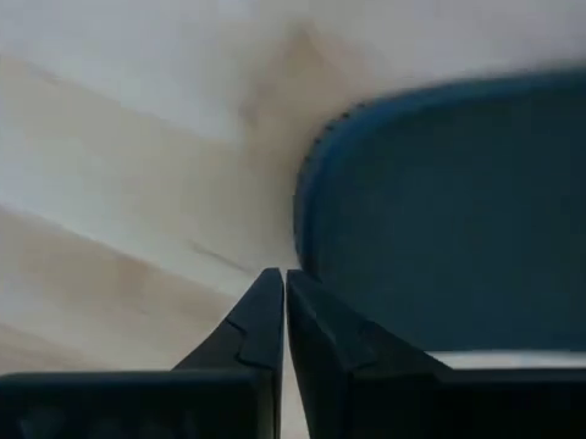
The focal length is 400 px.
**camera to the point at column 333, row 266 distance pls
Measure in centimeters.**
14 centimetres.

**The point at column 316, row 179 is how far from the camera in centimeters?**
Maybe 13 centimetres.

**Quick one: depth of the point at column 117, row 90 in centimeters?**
Estimated at 12 centimetres.

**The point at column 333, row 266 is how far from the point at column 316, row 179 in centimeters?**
It's about 3 centimetres.

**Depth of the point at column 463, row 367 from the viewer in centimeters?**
Close to 15 centimetres.

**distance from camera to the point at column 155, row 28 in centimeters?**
I'd say 12 centimetres.

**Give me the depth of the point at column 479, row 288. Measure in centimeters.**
I'd say 14 centimetres.

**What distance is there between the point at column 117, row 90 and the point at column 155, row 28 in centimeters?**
I get 2 centimetres.

